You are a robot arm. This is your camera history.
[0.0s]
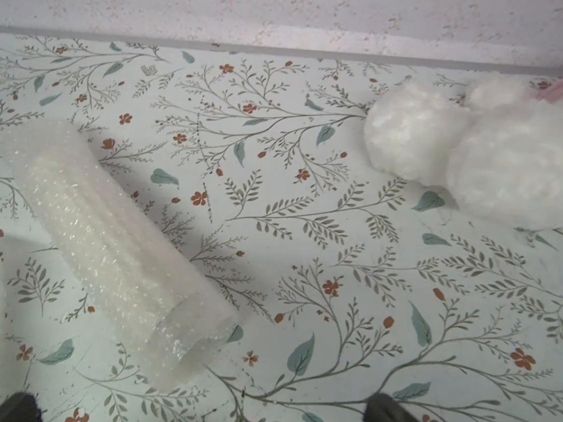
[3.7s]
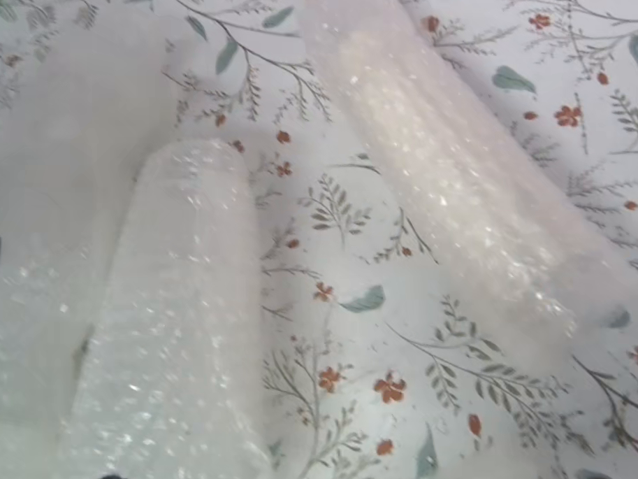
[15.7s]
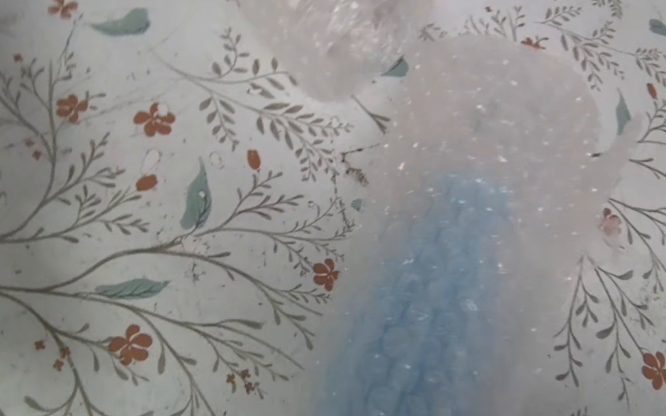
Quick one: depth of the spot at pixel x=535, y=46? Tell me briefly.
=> Maybe 29.6 cm.
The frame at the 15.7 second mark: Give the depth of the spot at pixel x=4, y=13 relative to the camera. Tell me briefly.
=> Maybe 22.7 cm.
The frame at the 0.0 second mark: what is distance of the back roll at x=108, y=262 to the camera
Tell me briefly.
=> Looks like 21.4 cm.
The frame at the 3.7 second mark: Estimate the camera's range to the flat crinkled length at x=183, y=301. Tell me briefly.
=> Roughly 23.2 cm from the viewpoint.
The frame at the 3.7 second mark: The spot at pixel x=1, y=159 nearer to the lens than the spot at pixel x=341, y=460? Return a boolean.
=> False
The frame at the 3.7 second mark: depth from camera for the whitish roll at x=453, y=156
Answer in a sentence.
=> It's roughly 24.1 cm from the lens.
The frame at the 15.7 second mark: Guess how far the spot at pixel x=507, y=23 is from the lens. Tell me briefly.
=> Approximately 29.7 cm.
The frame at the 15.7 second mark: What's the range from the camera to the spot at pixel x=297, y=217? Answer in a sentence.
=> It's about 22.8 cm away.
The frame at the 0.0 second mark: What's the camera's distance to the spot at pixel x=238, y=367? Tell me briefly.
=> Close to 25.3 cm.
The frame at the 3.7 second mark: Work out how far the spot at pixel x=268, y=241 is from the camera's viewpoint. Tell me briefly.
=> 32.0 cm.
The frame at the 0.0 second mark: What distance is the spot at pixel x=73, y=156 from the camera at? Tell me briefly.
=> Maybe 25.8 cm.
